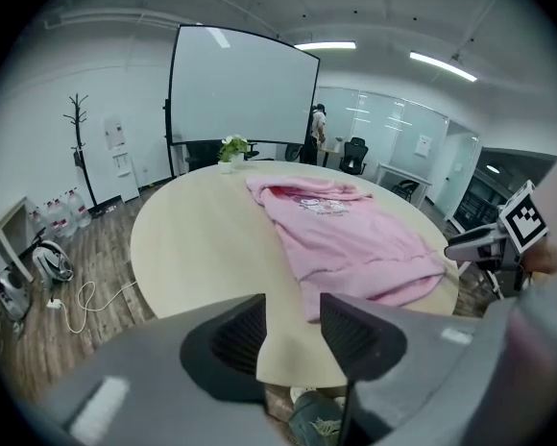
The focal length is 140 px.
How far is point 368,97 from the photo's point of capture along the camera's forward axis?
2.377m

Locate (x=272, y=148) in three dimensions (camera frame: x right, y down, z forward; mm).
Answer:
(-223, -2362, 4319)

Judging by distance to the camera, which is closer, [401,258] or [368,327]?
[368,327]

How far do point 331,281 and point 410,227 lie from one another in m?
0.370

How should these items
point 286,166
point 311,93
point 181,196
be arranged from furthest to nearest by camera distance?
point 311,93, point 286,166, point 181,196

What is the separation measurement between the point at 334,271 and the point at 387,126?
13.223 ft

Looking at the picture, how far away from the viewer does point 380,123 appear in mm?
2501

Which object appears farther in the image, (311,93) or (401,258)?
(311,93)

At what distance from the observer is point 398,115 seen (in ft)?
7.223

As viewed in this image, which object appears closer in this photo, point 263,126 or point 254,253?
point 254,253

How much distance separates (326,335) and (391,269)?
149mm

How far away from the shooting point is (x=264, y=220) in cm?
29.0

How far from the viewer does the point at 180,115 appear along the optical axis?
76.1cm

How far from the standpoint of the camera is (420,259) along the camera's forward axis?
0.191m

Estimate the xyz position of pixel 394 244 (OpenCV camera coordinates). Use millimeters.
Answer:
(227, 43, 234)

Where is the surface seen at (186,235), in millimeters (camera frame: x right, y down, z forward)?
(-161, 21, 235)

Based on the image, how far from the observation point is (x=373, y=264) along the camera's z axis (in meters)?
0.177

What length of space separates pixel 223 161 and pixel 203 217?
1.132 ft

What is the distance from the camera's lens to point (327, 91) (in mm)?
2790

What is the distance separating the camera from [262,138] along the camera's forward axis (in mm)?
1146

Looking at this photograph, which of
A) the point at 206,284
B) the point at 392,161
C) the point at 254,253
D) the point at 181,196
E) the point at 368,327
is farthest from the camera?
the point at 392,161

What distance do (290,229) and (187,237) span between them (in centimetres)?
17.5

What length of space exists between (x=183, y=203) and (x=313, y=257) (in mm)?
330
